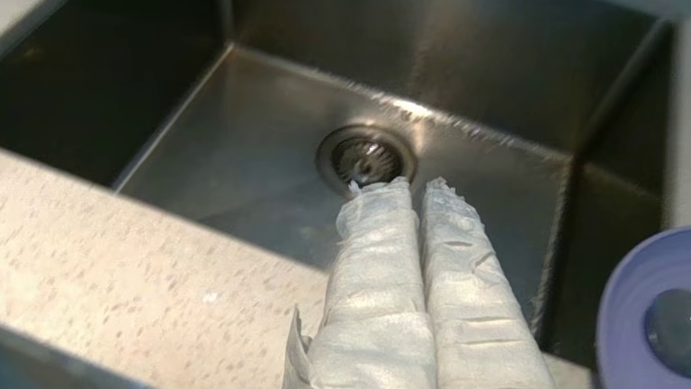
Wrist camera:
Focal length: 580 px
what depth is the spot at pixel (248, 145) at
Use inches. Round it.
It's roughly 26 inches from the lens.

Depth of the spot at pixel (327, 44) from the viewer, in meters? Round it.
It's 0.71 meters away.

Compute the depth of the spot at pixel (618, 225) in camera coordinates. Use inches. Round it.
The camera is 18 inches from the spot at pixel (618, 225).

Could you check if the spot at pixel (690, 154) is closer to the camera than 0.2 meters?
No.

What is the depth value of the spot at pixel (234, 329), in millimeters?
Its depth is about 304 millimeters.

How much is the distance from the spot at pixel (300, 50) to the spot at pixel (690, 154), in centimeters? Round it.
It comes to 46 centimeters.

